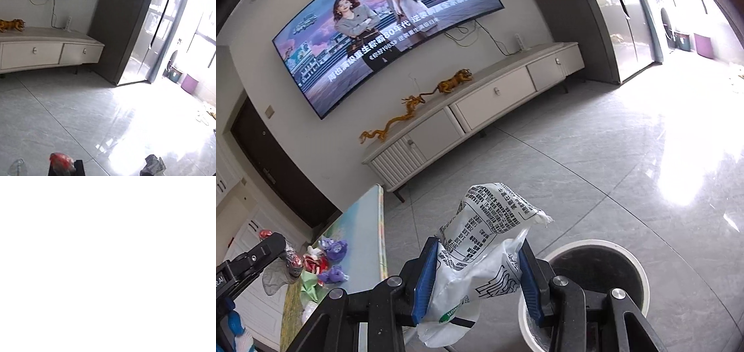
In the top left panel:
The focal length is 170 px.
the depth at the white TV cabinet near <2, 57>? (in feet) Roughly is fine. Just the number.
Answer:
3
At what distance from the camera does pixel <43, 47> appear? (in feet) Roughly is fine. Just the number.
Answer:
4
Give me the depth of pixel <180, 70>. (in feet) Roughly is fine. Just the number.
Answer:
12
